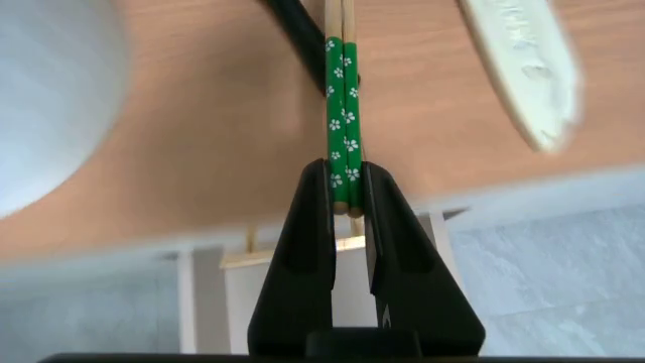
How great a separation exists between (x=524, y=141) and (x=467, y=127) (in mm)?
36

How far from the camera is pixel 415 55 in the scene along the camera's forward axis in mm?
218

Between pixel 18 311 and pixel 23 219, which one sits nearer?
pixel 23 219

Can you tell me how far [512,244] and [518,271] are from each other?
0.07 meters

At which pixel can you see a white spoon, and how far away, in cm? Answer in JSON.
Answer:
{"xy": [519, 61], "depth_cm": 20.5}

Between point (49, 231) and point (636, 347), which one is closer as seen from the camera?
point (49, 231)

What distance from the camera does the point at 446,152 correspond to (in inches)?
7.91

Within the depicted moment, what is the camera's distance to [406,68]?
0.22 metres

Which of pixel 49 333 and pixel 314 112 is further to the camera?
pixel 49 333

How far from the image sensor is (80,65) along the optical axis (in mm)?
157

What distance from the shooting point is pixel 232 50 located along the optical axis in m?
0.22

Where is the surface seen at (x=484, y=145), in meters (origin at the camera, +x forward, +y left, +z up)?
(0.201, -0.100, 0.021)

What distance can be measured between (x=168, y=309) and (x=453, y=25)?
0.98 meters

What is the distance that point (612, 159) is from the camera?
0.20 m

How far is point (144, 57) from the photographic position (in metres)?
0.22

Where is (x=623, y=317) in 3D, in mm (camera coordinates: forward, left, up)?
(879, -816, -371)

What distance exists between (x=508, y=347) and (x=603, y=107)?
2.904ft

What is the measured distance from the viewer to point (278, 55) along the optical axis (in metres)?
0.22
